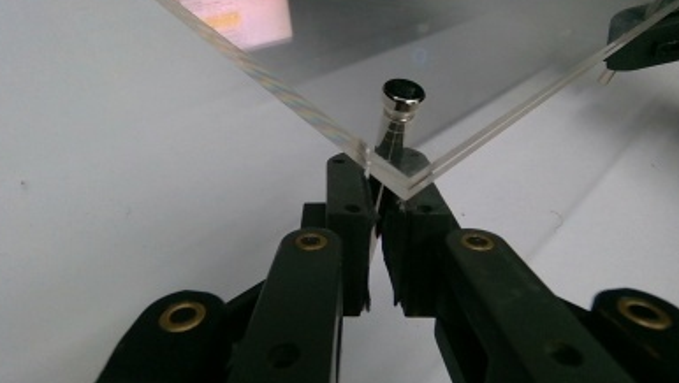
is the camera less than 11cm away from point (x=539, y=290)
Answer:
Yes
Verify: the metal pin has smaller depth from the camera than point (x=292, y=141).
Answer:
Yes
How far would I have to move to get from point (x=104, y=120) to point (x=39, y=341) in a straight line? Give it in centimetres. No need to be exact.
Answer:
8cm
